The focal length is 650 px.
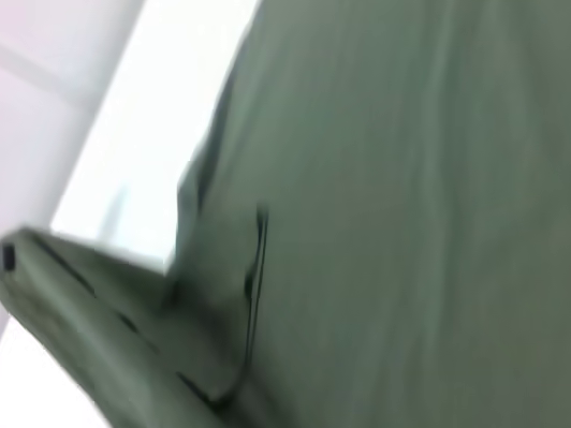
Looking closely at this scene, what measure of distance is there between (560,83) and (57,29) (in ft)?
2.256

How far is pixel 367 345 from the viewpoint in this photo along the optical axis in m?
0.357

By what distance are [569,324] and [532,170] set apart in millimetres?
79

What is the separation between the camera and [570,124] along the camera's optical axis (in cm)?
31.5

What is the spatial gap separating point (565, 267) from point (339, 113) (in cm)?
20.4

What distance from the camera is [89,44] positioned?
2.834ft

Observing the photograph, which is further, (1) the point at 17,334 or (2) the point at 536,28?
(1) the point at 17,334

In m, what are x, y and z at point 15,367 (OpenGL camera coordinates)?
(-0.306, -0.174, -0.737)

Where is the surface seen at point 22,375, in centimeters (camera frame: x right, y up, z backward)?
(-29.0, -17.8, -71.6)

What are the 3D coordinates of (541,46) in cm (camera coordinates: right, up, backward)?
(13.3, 8.7, -34.5)

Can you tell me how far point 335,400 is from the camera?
0.361 meters

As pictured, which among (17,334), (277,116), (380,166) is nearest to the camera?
(380,166)

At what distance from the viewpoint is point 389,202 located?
38.4 centimetres

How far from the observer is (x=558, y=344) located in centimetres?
28.1

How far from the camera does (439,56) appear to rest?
1.307ft

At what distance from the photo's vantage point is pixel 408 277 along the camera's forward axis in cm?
35.3

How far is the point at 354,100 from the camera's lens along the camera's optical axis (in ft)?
1.454

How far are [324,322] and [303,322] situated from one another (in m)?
0.019

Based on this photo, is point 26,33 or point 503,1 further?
point 26,33

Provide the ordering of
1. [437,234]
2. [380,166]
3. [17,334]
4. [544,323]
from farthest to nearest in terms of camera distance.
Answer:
1. [17,334]
2. [380,166]
3. [437,234]
4. [544,323]

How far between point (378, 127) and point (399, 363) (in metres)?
0.154

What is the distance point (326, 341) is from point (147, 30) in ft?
1.817

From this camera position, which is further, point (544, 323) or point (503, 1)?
point (503, 1)
